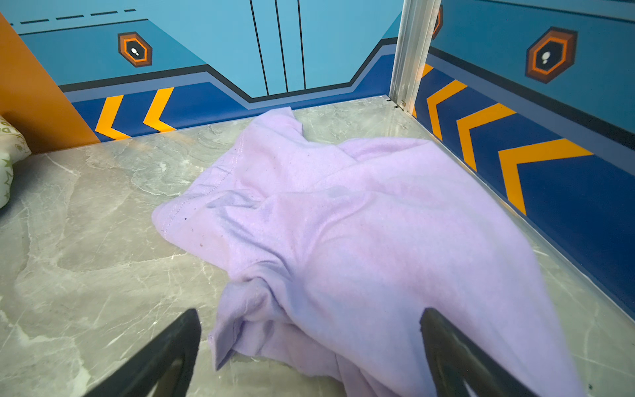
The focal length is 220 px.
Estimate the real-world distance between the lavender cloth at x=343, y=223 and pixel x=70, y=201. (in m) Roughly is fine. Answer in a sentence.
As the crow flies, the lavender cloth at x=343, y=223 to pixel x=70, y=201 is 0.35 m.
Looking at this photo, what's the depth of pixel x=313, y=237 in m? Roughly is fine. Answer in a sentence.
From the look of it, pixel x=313, y=237 is 0.17 m from the camera.
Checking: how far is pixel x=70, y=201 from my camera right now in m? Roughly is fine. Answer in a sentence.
The estimated depth of pixel x=70, y=201 from the camera is 0.28 m.
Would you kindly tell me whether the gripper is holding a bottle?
No, it isn't.
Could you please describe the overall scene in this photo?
A rumpled lavender cloth lies on a grey, marble-look floor, with two dark gripper fingers visible at the bottom edge. Behind it and to the right are blue panels decorated with orange-yellow chevrons and hexagon shapes. Part of a pale, patterned item shows at the left edge.
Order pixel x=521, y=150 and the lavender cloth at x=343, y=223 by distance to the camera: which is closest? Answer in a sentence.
Of pixel x=521, y=150 and the lavender cloth at x=343, y=223, the one in front from the camera's view is the lavender cloth at x=343, y=223.
